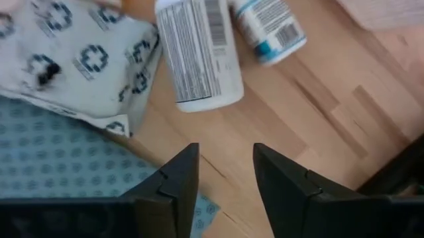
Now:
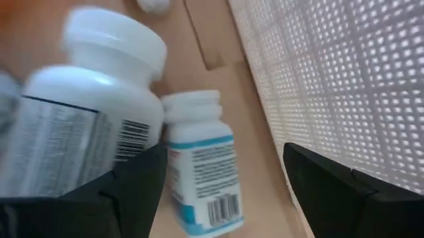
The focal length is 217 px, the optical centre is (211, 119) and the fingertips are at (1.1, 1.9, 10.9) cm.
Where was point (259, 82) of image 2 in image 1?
out of view
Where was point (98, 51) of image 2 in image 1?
out of view
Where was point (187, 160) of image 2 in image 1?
[250, 14]
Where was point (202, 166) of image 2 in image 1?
[261, 14]
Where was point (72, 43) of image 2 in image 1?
out of view
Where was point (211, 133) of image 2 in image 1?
out of view
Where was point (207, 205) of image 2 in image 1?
[276, 36]
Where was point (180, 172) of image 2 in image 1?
[249, 25]
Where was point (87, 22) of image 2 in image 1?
out of view
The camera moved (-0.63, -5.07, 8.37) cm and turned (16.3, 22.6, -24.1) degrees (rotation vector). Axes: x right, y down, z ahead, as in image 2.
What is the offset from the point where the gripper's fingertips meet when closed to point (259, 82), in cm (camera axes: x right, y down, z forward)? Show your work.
In image 1: out of view, so can't triangulate
Depth by eye ≈ 18.3 cm
Right of the camera = (x - centre x) · depth / focal length = (259 - 211) · 18.3 / 217 = 4.0 cm
Down from the camera = (y - centre y) · depth / focal length = (82 - 119) · 18.3 / 217 = -3.1 cm
From the fingertips = (right, down, depth) - fingertips = (4.0, -3.1, 18.3) - (1.1, 1.9, 10.9) = (2.9, -5.0, 7.4) cm
If I closed now, would that point be between the fingertips? no
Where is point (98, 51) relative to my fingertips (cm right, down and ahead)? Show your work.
In image 1: out of view, so can't triangulate
Depth by eye ≈ 9.3 cm
Right of the camera = (x - centre x) · depth / focal length = (98 - 211) · 9.3 / 217 = -4.8 cm
Down from the camera = (y - centre y) · depth / focal length = (51 - 119) · 9.3 / 217 = -2.9 cm
From the fingertips = (right, down, depth) - fingertips = (-4.8, -2.9, 9.3) - (1.1, 1.9, 10.9) = (-5.9, -4.8, -1.6) cm
If I closed now, would that point be between the fingertips? no
